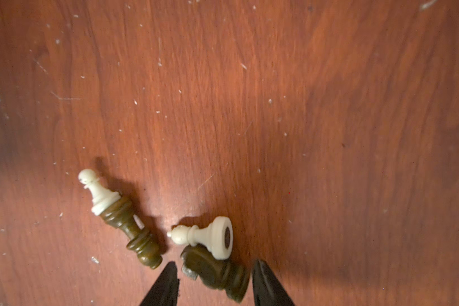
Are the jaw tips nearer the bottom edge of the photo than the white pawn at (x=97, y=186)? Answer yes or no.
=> Yes.
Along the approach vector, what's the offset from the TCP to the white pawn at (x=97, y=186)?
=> Still 27 mm.
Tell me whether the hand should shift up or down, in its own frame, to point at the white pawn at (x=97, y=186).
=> The gripper should go up.
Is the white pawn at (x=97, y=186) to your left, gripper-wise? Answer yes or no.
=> yes
